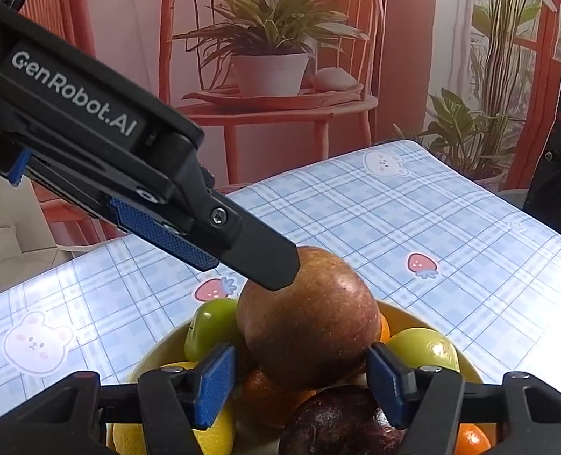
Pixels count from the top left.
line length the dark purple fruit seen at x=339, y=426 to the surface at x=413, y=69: 0.84 meters.
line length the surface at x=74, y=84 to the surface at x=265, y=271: 0.09 meters.
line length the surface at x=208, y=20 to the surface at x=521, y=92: 0.74 meters.
